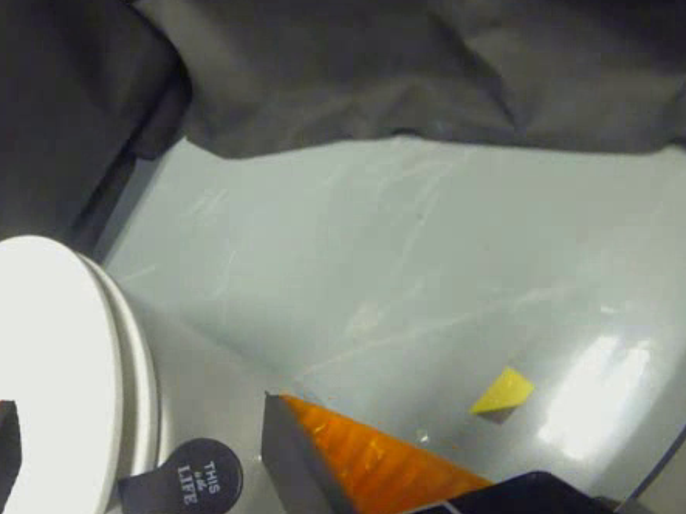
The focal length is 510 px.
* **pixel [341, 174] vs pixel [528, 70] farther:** pixel [341, 174]
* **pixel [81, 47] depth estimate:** 62.4 centimetres
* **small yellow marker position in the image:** [504, 392]
